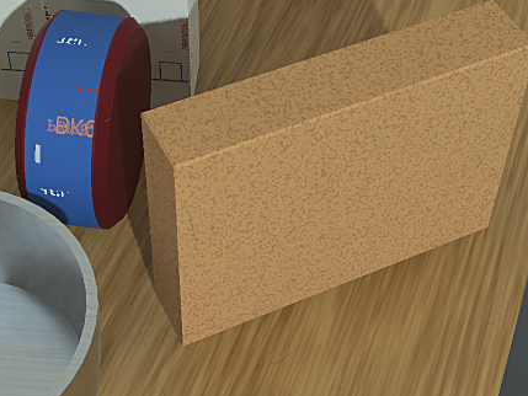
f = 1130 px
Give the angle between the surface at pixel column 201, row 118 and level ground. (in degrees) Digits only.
0
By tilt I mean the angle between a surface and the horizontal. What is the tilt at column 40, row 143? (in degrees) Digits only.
59
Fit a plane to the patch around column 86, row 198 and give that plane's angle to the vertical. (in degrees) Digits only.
3
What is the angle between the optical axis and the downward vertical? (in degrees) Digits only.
41
